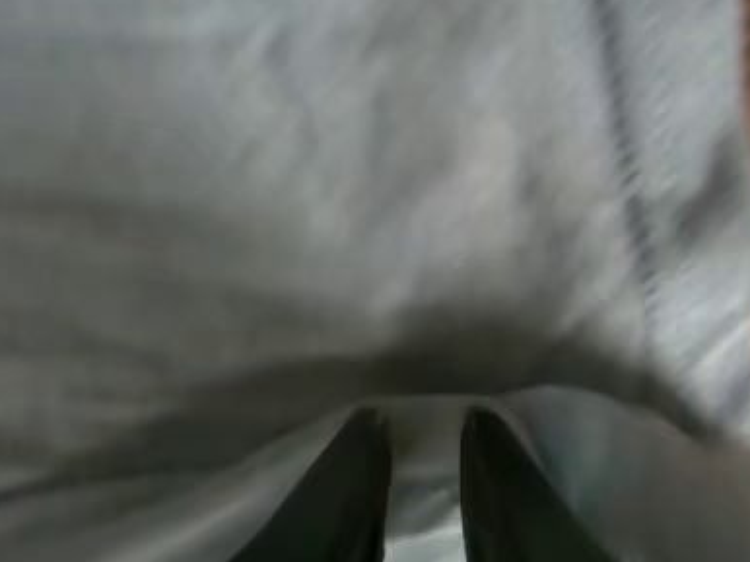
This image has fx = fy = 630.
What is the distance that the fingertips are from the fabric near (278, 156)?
About 4.8 cm.
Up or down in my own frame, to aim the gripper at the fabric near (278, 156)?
Up.
